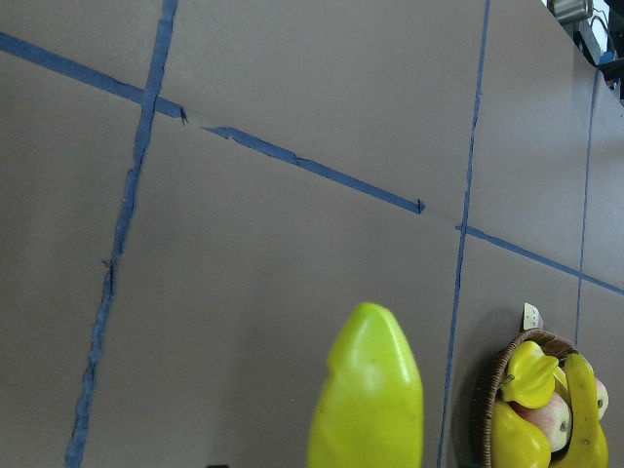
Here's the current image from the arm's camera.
Q1. What's the distance to the surface at (256, 297) from the camera position?
A1. 35.3 centimetres

Q2. Estimate how far from the lens the surface at (36, 286) is.
A2. 25.5 centimetres

Q3. Does the camera see the surface at (290, 99) from a shorter distance than the surface at (110, 203)?
A3. no

Q4. The surface at (71, 358) or the surface at (216, 23): which one is farther away from the camera?
A4. the surface at (216, 23)

Q5. camera to the surface at (135, 232) distance pls
A5. 29.1 centimetres

